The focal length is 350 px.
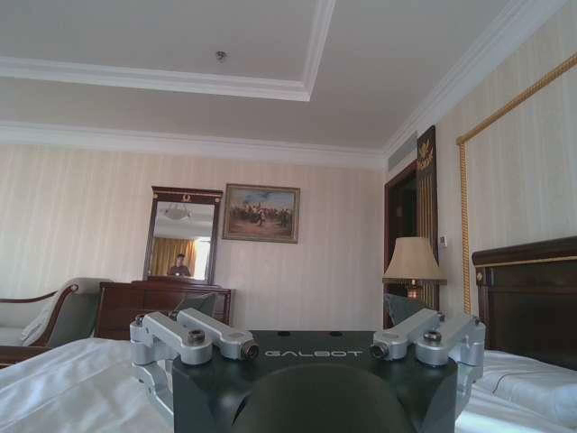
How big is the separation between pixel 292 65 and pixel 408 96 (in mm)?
968

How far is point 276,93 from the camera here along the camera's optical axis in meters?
2.953

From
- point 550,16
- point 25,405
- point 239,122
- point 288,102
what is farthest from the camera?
point 239,122

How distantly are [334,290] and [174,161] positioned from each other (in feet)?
7.238

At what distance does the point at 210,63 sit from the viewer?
273.7 cm

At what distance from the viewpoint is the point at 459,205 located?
233.9 centimetres

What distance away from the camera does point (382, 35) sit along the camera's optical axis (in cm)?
217.3

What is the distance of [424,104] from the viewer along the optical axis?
2.884 metres

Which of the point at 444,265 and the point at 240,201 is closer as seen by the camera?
the point at 444,265

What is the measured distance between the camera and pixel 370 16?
6.651 feet

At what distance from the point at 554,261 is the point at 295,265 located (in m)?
2.465

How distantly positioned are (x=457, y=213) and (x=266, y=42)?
1766 millimetres

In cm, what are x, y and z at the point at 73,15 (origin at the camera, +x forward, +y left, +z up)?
(229.4, 138.5, 133.8)

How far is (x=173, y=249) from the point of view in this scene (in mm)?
3610

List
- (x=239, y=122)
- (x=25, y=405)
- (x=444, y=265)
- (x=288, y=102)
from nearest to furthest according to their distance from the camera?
(x=25, y=405) < (x=444, y=265) < (x=288, y=102) < (x=239, y=122)

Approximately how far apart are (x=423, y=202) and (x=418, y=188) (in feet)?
0.518

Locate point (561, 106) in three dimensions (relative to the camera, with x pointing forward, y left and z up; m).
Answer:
(1.561, -1.235, 0.503)

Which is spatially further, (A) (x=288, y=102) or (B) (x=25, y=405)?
(A) (x=288, y=102)

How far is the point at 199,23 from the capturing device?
2309 millimetres

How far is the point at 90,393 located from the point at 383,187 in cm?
348.8

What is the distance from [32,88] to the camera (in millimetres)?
3006

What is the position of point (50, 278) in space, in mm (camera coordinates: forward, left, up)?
(3515, 2347, -592)

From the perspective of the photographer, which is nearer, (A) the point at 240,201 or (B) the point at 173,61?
(B) the point at 173,61
